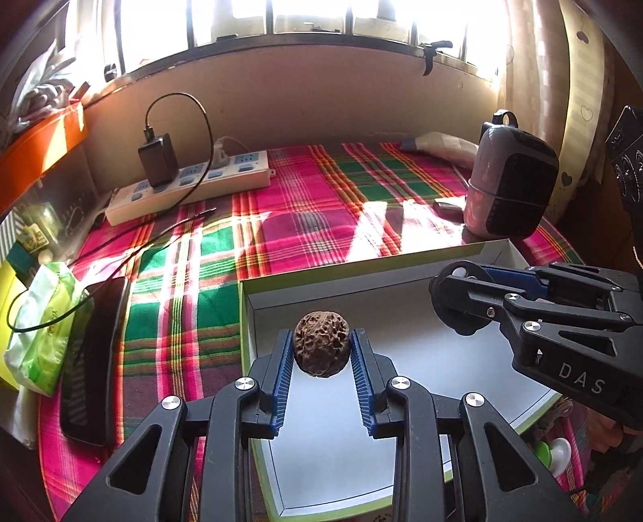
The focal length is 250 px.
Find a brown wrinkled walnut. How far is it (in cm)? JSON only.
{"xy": [322, 348], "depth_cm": 10.0}
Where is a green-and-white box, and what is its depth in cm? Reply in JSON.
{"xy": [322, 470], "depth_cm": 10.9}
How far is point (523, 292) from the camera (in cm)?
9.2
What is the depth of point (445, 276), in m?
0.14
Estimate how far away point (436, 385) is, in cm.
14.1
